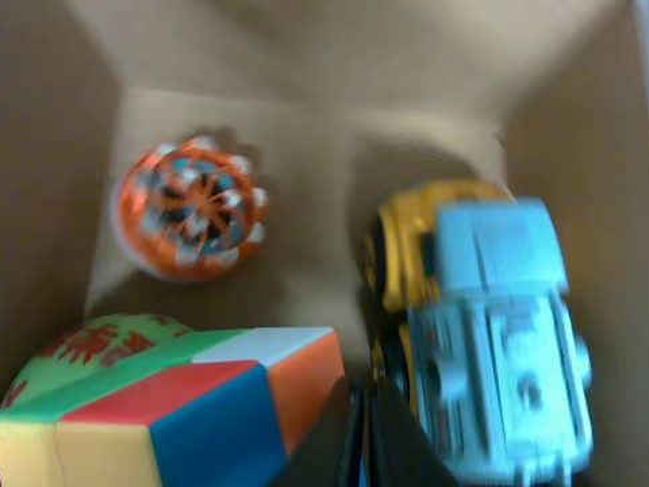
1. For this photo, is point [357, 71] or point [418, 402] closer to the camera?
point [418, 402]
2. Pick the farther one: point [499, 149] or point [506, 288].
point [499, 149]
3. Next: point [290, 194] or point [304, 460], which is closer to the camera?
point [304, 460]
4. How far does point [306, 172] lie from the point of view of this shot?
0.20 m
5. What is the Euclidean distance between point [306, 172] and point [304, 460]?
0.15 m
